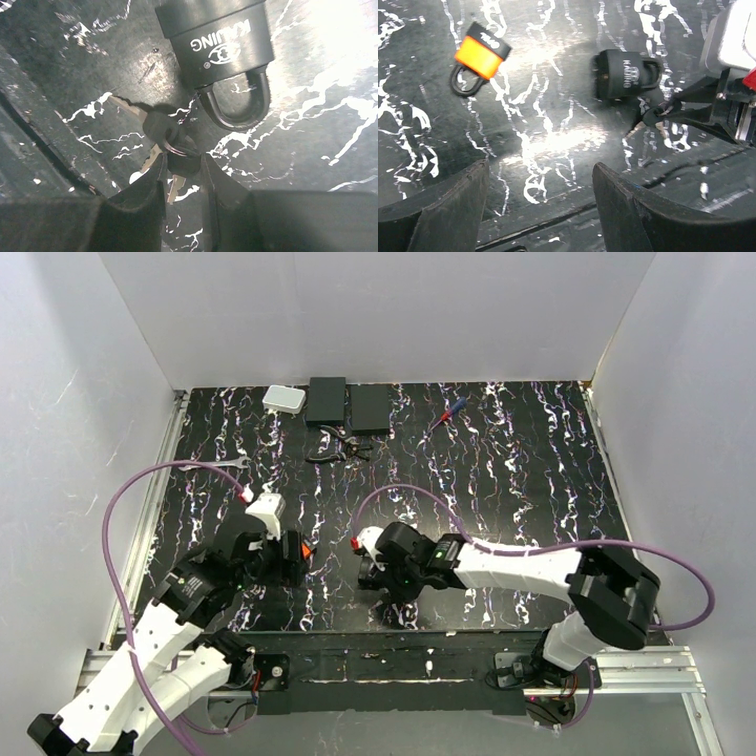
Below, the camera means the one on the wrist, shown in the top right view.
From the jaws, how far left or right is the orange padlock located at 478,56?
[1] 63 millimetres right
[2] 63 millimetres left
[2] 63 millimetres left
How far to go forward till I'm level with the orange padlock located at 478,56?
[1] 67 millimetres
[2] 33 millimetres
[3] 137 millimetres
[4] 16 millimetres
[3] 137 millimetres
